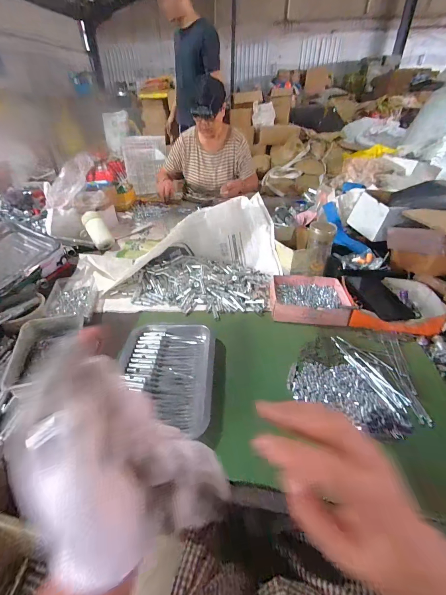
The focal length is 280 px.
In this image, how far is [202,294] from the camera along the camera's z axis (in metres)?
0.75

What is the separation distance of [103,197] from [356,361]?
3.173 feet

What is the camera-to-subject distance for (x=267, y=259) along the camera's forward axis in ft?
2.81

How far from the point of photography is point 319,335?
65.7 centimetres

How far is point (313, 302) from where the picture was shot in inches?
28.15

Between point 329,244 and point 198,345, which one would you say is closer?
point 198,345

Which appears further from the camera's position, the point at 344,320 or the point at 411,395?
the point at 344,320

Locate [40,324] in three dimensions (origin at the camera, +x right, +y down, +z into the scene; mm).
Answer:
(-403, 58, 599)

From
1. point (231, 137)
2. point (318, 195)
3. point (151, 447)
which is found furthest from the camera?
point (231, 137)

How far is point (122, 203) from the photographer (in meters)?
1.22

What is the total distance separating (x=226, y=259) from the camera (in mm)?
878

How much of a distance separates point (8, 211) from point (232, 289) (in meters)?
1.00

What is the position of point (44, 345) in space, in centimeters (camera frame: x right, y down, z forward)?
(-39.2, 10.1, 60.0)

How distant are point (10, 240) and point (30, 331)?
0.37m

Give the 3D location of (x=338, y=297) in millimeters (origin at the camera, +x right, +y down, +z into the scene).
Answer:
(290, -5, 726)

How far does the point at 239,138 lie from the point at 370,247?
105.0cm

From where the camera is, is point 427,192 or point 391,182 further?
point 391,182

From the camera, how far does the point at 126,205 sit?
1.24 metres

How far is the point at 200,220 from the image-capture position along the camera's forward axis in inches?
30.30

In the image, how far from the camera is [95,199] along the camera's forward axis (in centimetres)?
98.5

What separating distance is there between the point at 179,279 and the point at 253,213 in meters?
0.30

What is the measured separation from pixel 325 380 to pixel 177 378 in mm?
286

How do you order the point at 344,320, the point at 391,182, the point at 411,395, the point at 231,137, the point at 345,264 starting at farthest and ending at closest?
1. the point at 231,137
2. the point at 391,182
3. the point at 345,264
4. the point at 344,320
5. the point at 411,395
